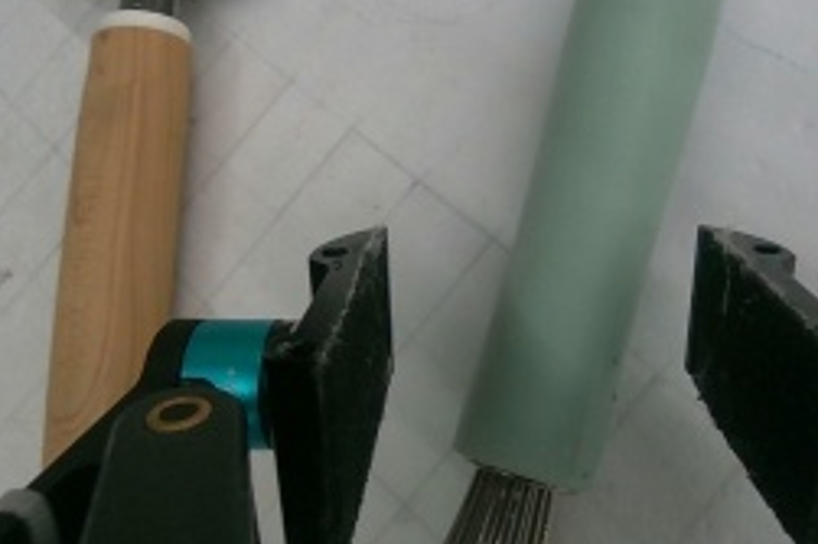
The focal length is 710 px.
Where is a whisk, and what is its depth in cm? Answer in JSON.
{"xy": [611, 177], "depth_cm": 11.1}
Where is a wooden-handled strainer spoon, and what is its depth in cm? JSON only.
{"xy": [128, 193], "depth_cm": 13.4}
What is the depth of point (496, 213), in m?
0.134
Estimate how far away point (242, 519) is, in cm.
5.5
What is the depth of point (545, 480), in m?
0.098
